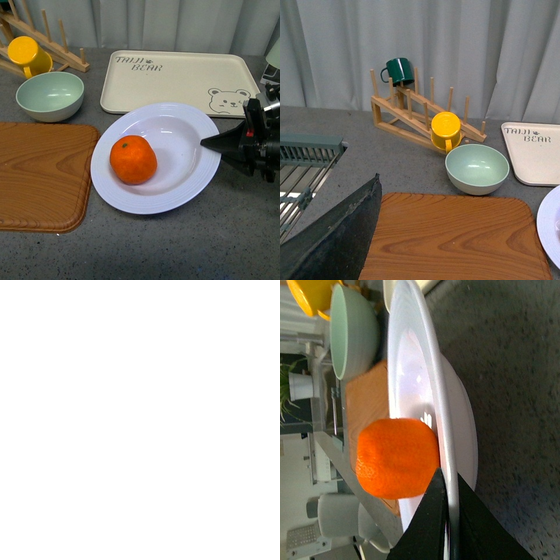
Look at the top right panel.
In my own camera frame, to point at the plate at pixel (556,224) I have to go down.
Centering the claw on the wooden board at pixel (455,236) means moving it 0.9cm left and 27.3cm down.
For alignment with the plate at pixel (556,224), the direction of travel is right.
From the viewpoint of this photo, the wooden board at pixel (455,236) is 40.2cm away.
From the viewpoint of this photo, the plate at pixel (556,224) is 41.7cm away.
